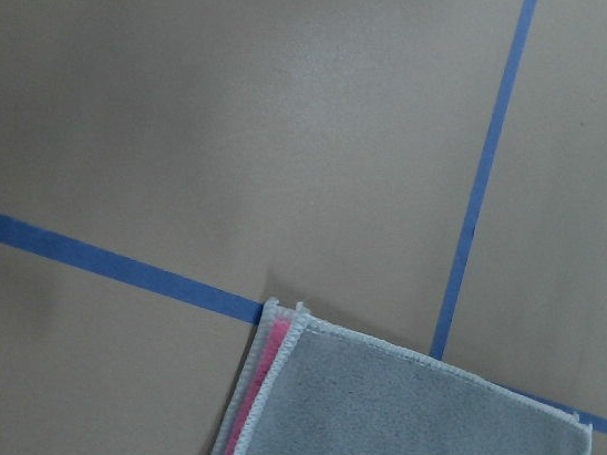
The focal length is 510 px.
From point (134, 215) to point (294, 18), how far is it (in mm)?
126

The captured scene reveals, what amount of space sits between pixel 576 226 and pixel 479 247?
0.304ft

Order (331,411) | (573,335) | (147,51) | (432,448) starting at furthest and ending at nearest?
1. (573,335)
2. (432,448)
3. (331,411)
4. (147,51)

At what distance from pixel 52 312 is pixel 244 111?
123 millimetres

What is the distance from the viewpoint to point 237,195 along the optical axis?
243 millimetres

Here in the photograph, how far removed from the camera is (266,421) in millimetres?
250

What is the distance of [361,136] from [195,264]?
4.40 inches

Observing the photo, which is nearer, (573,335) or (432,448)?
(432,448)

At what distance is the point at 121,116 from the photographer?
0.715 feet

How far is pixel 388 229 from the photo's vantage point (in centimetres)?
28.5

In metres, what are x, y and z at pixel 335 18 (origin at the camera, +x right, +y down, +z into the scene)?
(0.016, -0.109, 0.267)

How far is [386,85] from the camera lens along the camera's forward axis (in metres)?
0.283

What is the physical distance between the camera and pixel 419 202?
295 millimetres

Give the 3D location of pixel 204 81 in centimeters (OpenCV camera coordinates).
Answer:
(-4.6, -6.7, 23.5)

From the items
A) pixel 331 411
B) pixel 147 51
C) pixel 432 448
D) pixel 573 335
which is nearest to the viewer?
pixel 147 51

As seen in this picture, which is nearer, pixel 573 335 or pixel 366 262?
pixel 366 262

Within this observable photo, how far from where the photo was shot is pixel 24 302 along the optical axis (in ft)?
0.662

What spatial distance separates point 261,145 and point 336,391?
132mm

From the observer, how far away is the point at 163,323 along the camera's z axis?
22.8cm

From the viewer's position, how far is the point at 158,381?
228mm

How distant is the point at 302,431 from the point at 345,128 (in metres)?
0.156

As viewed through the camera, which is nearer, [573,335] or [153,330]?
[153,330]

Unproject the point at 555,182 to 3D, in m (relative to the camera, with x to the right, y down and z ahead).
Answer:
(0.168, -0.030, 0.349)
